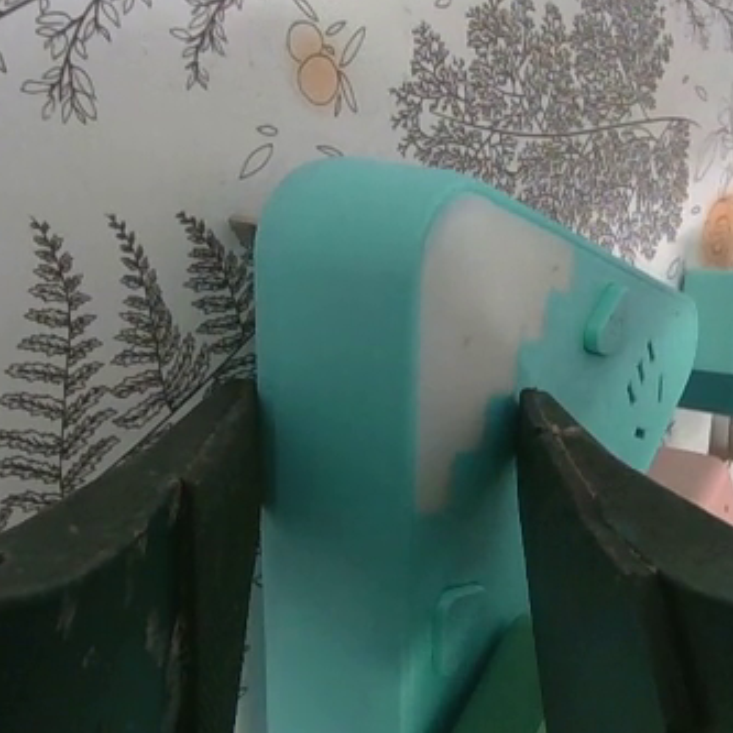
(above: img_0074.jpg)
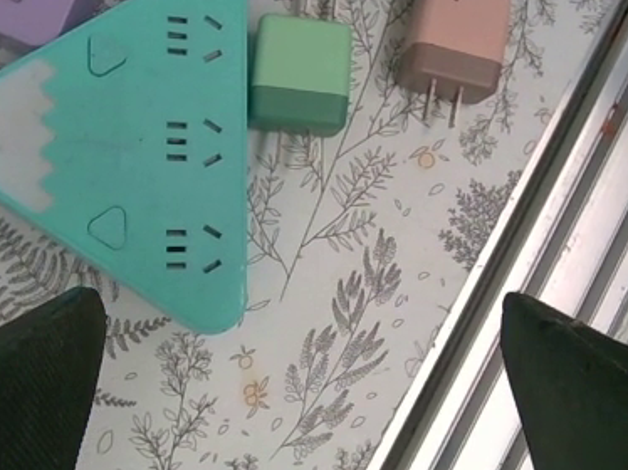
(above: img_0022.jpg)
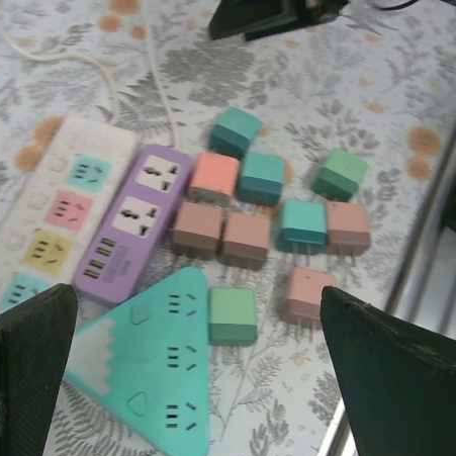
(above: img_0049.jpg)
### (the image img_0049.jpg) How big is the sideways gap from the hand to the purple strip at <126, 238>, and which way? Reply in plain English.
Roughly 0.061 m to the left.

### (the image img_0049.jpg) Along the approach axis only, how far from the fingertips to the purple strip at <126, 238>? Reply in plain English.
0.143 m from the fingertips.

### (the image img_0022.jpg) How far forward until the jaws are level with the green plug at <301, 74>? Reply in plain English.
Something like 0.140 m.

